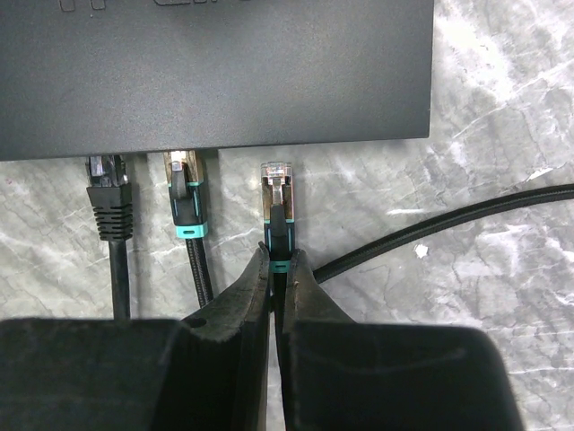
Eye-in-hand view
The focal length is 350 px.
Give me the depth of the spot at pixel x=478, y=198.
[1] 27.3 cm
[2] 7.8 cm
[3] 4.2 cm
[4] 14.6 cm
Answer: [4]
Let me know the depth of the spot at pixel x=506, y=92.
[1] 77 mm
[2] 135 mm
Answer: [2]
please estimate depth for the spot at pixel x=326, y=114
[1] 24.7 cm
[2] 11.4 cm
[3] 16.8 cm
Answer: [2]
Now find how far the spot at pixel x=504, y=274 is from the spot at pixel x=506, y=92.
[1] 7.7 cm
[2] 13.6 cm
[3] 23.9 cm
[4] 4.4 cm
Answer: [1]
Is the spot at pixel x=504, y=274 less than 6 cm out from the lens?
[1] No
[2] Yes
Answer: [1]
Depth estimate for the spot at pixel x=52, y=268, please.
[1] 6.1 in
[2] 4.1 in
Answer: [1]
